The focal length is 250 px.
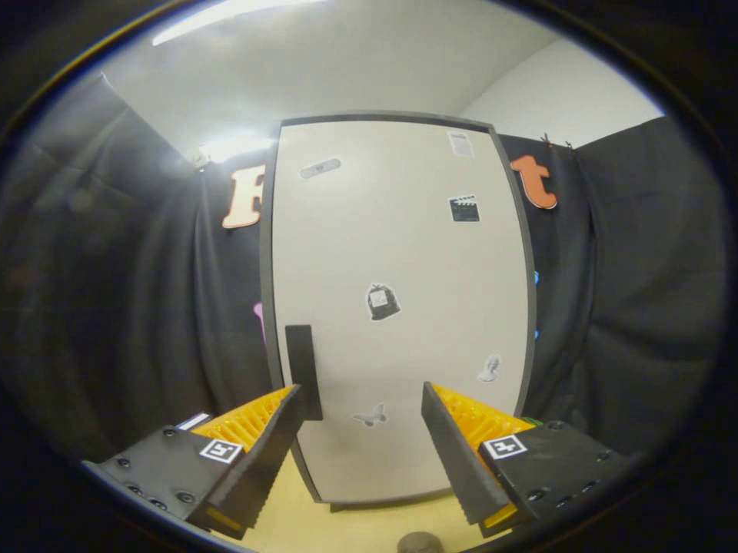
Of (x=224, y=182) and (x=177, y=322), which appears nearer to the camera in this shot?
(x=177, y=322)

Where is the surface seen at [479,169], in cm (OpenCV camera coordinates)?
(16.7, -18.8, 32.3)

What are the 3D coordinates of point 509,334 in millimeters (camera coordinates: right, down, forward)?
(195, 90, 303)

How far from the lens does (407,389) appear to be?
0.288 m

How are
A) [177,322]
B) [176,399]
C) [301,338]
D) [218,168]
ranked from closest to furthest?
1. [301,338]
2. [176,399]
3. [177,322]
4. [218,168]

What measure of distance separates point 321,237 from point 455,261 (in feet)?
0.555

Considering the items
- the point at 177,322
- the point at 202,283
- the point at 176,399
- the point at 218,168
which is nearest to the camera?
the point at 176,399

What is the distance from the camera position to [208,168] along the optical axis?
2.978 feet

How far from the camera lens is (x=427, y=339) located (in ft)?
0.966

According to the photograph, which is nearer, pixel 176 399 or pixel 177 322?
pixel 176 399

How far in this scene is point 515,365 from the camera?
301 millimetres

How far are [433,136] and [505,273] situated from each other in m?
0.261

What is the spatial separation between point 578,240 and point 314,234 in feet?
3.316

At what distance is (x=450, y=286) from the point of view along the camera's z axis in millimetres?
302

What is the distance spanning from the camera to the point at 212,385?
0.722 metres

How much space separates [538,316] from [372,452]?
0.814 metres

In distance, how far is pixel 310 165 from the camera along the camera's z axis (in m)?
0.308

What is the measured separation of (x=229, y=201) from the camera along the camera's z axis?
34.63 inches

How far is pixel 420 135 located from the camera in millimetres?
326

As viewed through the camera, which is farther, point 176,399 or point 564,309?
point 564,309

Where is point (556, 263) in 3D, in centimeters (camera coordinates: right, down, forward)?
(71.1, -6.8, 76.5)

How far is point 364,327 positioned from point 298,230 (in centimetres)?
15.7

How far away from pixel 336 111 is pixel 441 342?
43.1 centimetres
